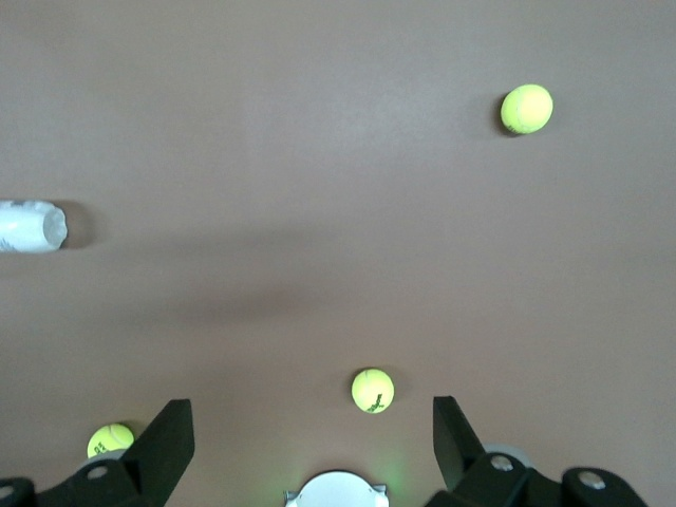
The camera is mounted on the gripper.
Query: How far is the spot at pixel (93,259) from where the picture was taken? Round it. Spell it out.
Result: Sixty-four centimetres.
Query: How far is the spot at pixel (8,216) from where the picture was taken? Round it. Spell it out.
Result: Fifty-five centimetres.
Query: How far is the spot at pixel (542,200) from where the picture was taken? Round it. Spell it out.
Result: Sixty-three centimetres.
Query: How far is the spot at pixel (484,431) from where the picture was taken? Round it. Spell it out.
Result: Seventy-two centimetres.
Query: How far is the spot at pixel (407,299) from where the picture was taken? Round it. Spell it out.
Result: Sixty-six centimetres.
